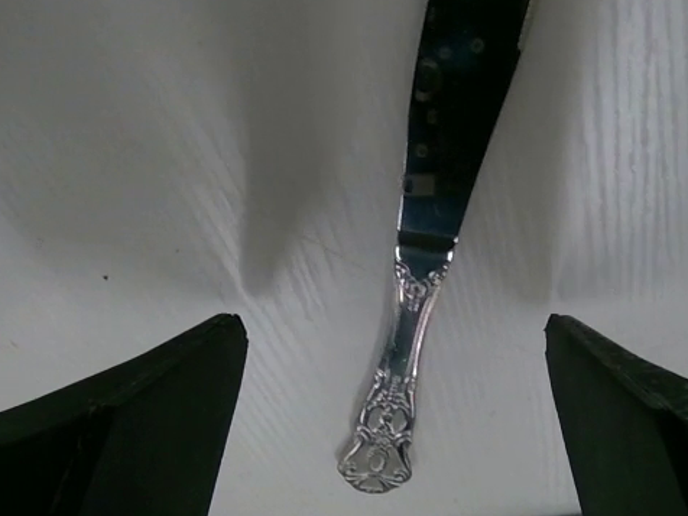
Relative to the jaws, the side-to-side position of the ornate silver utensil located at column 409, row 321 is 0.4 cm right.
Only counting the approach direction, the ornate silver utensil located at column 409, row 321 is forward of the fingertip plane by 0.5 cm.
